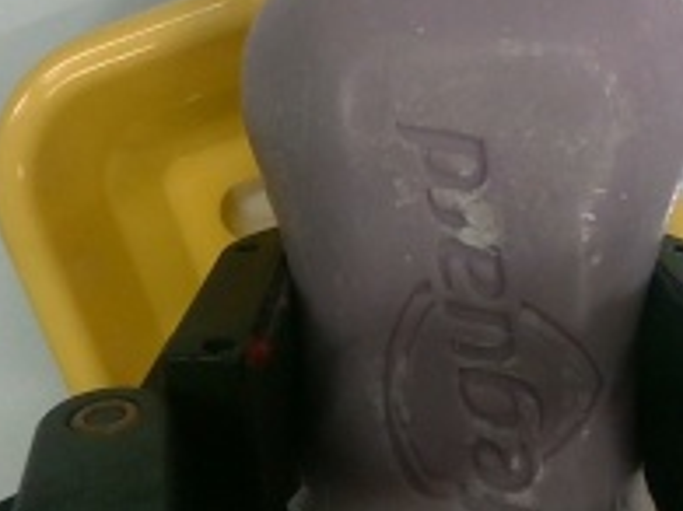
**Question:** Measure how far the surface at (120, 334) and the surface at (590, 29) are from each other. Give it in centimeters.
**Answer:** 8.7 cm.

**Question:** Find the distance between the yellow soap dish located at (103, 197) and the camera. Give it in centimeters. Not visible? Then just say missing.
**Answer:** 12.8 cm.

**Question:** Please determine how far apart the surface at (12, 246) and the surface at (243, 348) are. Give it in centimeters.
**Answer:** 5.3 cm.

